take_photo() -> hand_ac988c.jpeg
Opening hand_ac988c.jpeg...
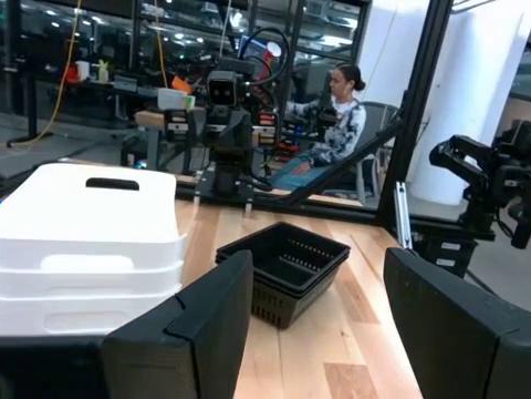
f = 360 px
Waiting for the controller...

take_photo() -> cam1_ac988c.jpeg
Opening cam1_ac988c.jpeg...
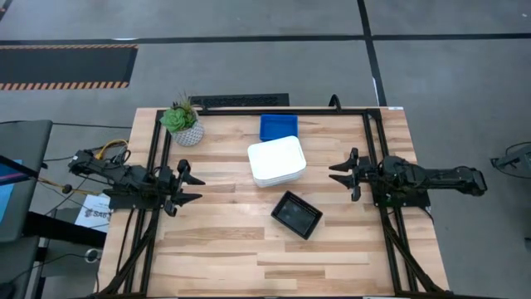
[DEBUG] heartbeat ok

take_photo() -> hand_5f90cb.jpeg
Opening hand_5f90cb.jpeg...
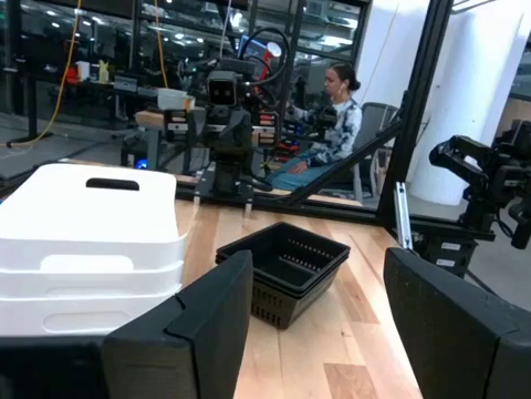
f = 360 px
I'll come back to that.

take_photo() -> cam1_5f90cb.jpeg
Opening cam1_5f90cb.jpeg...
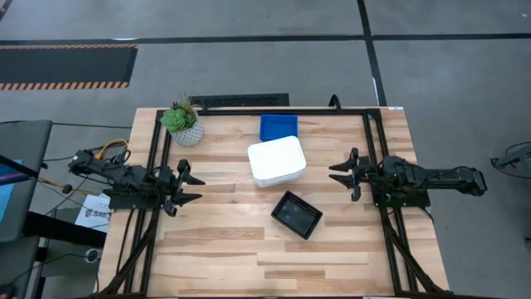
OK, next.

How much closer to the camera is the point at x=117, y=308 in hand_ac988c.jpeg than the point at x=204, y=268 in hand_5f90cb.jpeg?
0.22 m
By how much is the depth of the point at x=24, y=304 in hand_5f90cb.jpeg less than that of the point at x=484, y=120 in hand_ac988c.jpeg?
3.19 m
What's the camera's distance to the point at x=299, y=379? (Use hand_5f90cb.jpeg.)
0.33 m
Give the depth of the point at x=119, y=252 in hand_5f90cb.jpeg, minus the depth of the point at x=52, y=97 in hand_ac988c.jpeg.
-3.58 m
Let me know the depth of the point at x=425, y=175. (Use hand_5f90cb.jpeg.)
3.67 m
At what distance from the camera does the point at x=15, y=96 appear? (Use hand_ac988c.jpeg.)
3.87 m
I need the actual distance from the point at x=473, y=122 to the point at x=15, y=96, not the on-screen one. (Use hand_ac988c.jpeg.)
4.72 m
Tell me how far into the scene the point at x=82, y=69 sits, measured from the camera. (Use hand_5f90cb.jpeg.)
3.60 m
